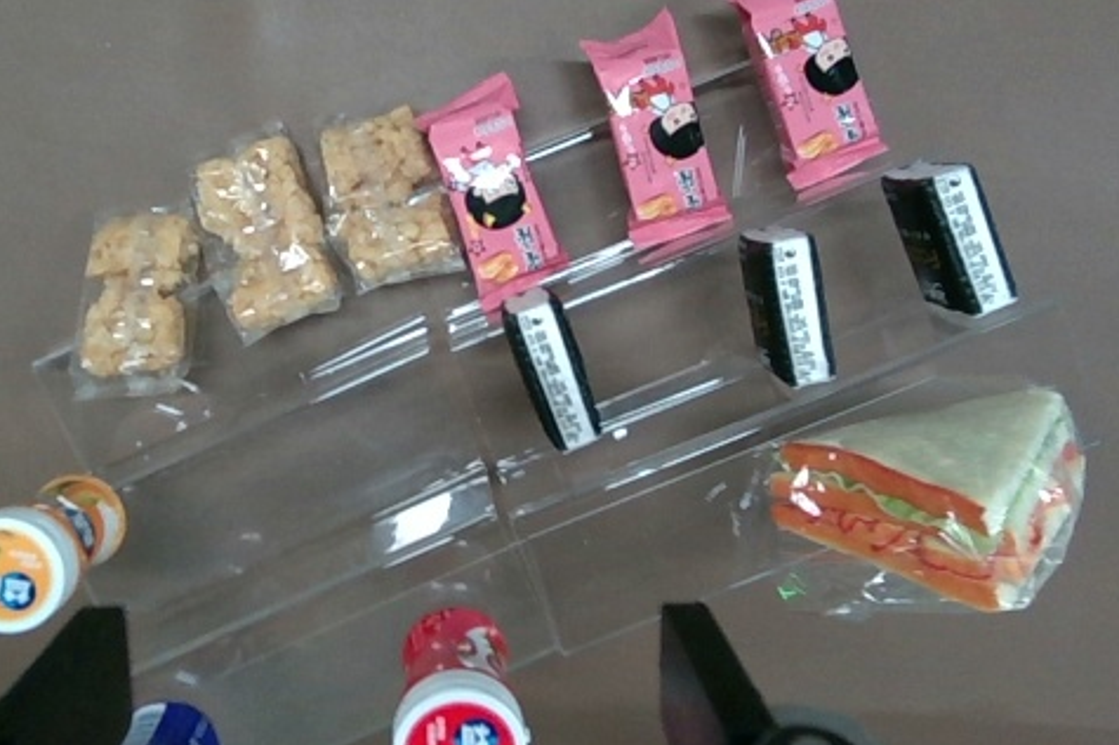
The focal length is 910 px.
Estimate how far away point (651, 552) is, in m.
0.595
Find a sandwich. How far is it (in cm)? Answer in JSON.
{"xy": [955, 498], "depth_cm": 34.4}
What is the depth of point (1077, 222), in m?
0.578
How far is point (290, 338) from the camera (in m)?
0.576
